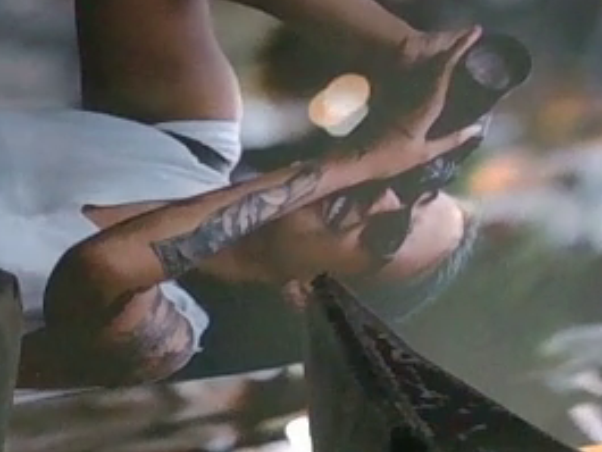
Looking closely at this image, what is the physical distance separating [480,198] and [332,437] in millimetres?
87

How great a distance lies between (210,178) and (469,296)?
70 millimetres

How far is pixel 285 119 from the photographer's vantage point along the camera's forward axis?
0.16 metres

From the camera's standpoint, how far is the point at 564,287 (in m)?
0.22

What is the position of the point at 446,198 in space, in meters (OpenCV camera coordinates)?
(0.027, -0.005, 0.187)

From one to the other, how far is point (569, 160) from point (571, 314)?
1.99 inches

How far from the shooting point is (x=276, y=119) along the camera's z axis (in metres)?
0.16

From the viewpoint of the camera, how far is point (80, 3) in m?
0.14

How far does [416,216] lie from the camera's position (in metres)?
0.19

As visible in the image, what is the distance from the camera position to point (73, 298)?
17.8 centimetres

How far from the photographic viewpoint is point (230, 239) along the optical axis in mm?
178

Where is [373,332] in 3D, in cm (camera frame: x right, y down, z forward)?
(0.8, 1.2, 11.6)

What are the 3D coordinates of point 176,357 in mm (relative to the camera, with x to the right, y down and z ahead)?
(-26, 26, 198)

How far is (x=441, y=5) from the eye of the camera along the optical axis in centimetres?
15.5

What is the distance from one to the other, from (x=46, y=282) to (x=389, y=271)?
67 mm

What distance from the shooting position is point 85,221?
0.17m
